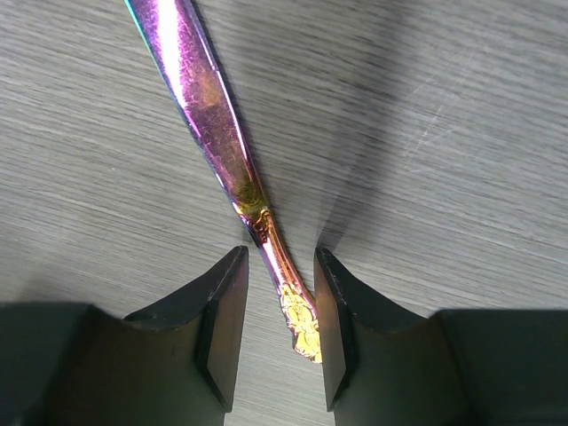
shallower of the spot at 208,308 and the spot at 144,240:
The spot at 208,308.
the spot at 437,282 → the spot at 208,308 length:
0.105 m.
real distance the spot at 52,156 to the spot at 366,22:
0.132 m.
sensor-to-spot at 343,233 distance:
0.140 m.
the spot at 437,282 vs the spot at 58,405 closest:
The spot at 58,405.
